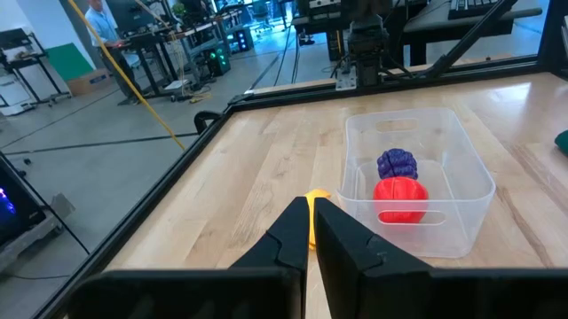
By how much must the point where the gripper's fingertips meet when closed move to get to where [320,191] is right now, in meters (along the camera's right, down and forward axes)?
(0.035, 0.020, 0.272)

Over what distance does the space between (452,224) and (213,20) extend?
535.5cm

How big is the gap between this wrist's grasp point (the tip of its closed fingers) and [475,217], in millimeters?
216

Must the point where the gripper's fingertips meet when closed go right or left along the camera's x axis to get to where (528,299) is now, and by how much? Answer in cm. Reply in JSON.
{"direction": "right", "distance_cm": 2.1}

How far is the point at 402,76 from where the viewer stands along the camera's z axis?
0.696 meters

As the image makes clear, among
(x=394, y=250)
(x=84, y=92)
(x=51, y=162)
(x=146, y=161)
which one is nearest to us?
(x=394, y=250)

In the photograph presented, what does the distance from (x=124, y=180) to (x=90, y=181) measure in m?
0.414

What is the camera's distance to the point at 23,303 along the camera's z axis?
1470mm

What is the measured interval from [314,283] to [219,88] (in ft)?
14.532

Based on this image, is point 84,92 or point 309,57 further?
point 84,92

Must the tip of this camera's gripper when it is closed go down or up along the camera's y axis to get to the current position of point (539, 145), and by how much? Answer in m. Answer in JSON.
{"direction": "up", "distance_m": 0.043}

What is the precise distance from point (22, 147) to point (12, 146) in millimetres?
296

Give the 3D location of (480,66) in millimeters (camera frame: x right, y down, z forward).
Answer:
(450, -223, 659)

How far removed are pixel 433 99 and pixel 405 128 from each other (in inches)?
9.52

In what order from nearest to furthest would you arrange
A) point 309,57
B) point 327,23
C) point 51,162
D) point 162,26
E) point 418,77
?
point 418,77
point 327,23
point 51,162
point 162,26
point 309,57

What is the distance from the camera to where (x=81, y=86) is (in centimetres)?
559.7

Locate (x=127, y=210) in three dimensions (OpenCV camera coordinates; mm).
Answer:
(-1153, 350, 2069)

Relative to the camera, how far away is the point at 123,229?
16.25 inches

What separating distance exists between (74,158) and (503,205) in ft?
12.778

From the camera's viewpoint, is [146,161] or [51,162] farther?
[51,162]

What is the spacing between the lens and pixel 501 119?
48.1 centimetres

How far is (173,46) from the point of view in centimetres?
437.4

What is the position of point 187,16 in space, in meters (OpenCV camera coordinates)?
(-1.573, -2.329, 4.546)

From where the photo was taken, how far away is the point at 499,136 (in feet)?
1.449

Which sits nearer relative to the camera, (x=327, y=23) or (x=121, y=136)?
(x=327, y=23)

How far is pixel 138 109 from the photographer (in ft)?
14.180

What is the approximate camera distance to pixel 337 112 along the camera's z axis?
0.645 meters
